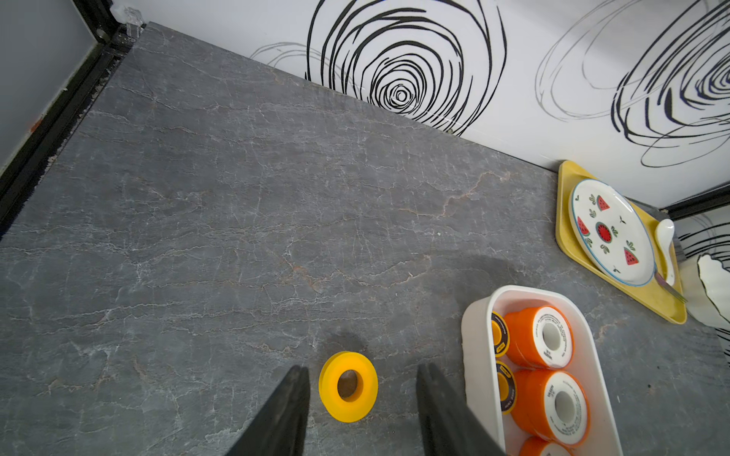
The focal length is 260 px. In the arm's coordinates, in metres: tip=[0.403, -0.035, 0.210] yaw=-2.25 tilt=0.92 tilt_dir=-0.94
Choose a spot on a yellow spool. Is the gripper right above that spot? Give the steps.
Yellow spool: pixel (348, 409)
Spot straight below the gripper: (301, 358)
Gap right in the picture ~ 0.046 m
Gap up in the picture ~ -0.043 m
Picture right, in the arm's axes = (cos(yaw), sin(yaw)) = (cos(-2.25), sin(-2.25)) = (-0.628, -0.778)
Picture up, in the arm's axes = (-sin(yaw), cos(yaw)) = (0.778, -0.628)
Move = gap right * picture right + gap up * picture up = 0.046 * (-0.628, -0.778) + (-0.043) * (0.778, -0.628) = (-0.062, -0.009) m
New position = tip + move = (0.403, -0.035) + (-0.062, -0.009) = (0.341, -0.044) m
Distance to move = sqrt((-0.062)**2 + (-0.009)**2) = 0.063 m
Lined up (within 0.02 m)? 0.063 >= 0.02, so no
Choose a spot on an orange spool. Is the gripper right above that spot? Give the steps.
Orange spool: pixel (551, 414)
Spot straight below the gripper: (301, 358)
Gap right in the picture ~ 0.274 m
Gap up in the picture ~ -0.056 m
Picture right, in the arm's axes = (cos(yaw), sin(yaw)) = (cos(-2.25), sin(-2.25)) = (-0.628, -0.778)
Picture up, in the arm's axes = (-sin(yaw), cos(yaw)) = (0.778, -0.628)
Move = gap right * picture right + gap up * picture up = 0.274 * (-0.628, -0.778) + (-0.056) * (0.778, -0.628) = (-0.216, -0.178) m
New position = tip + move = (0.403, -0.035) + (-0.216, -0.178) = (0.187, -0.213) m
Distance to move = sqrt((-0.216)**2 + (-0.178)**2) = 0.280 m
Lined up (within 0.02 m)? 0.280 >= 0.02, so no
